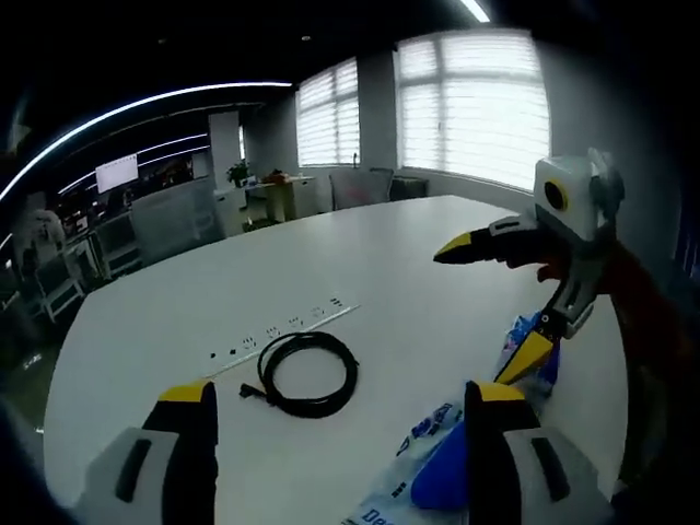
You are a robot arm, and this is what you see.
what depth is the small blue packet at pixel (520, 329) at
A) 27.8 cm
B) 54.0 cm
A)
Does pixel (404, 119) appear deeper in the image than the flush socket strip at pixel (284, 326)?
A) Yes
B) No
A)
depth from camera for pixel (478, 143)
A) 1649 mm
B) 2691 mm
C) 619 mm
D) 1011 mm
A)
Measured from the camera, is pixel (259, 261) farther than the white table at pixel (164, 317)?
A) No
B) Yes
B)
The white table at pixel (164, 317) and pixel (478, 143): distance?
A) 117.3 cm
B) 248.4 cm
B)
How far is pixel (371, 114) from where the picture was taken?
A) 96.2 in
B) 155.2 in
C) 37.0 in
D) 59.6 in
A)
